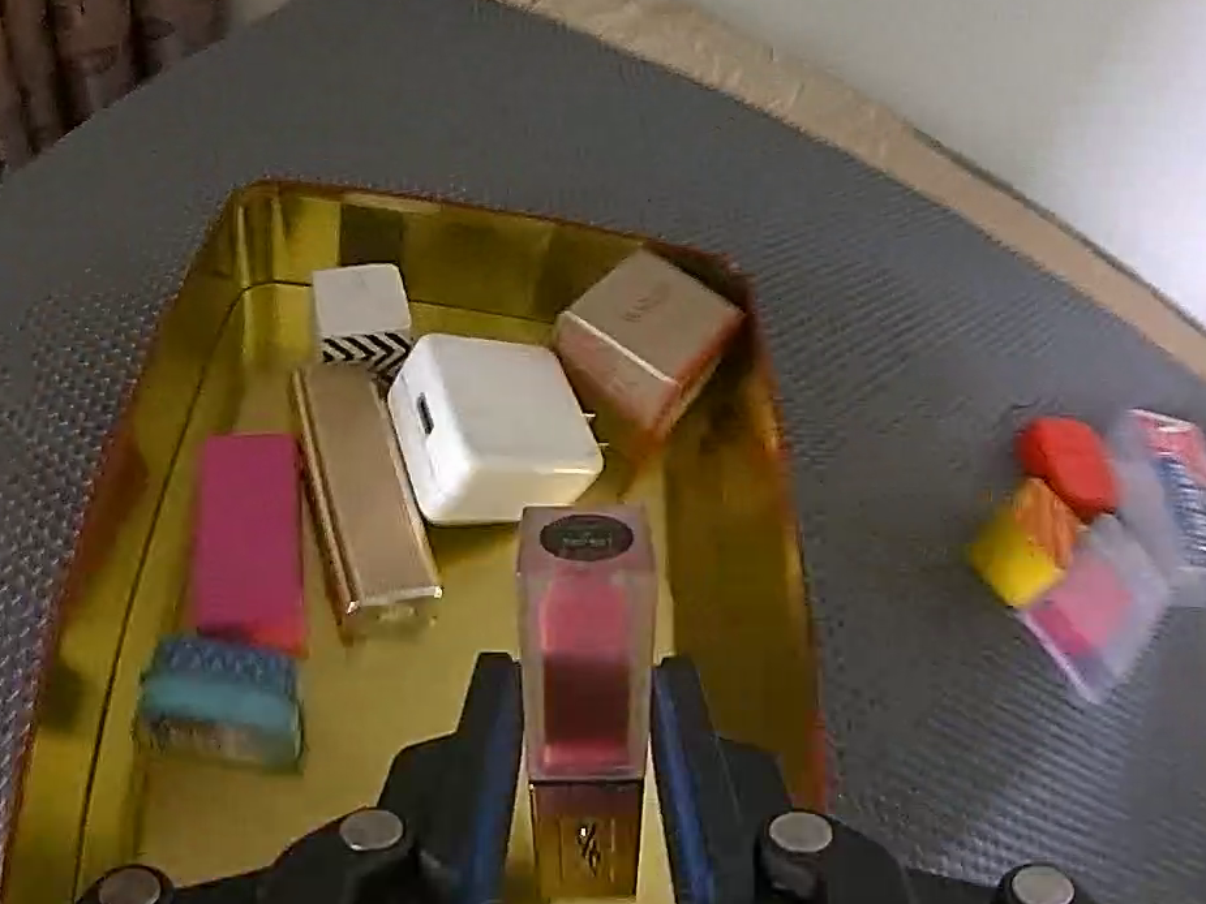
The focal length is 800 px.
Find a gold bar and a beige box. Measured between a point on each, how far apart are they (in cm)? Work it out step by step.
Gold bar: pixel (364, 495), depth: about 22.9 cm
Beige box: pixel (651, 335), depth: about 25.8 cm
Offset across the image: about 10.0 cm
Depth offset = 25.8 - 22.9 = 2.9 cm
Total distance = sqrt(offset across the image^2 + depth offset^2) = sqrt(10.0^2 + 2.9^2) = 10.4 cm
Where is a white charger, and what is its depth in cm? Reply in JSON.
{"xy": [494, 426], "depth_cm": 23.8}
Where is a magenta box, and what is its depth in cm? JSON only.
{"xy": [250, 534], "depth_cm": 21.5}
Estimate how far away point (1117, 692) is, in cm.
27.9
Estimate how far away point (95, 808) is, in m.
0.173
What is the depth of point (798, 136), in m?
0.433
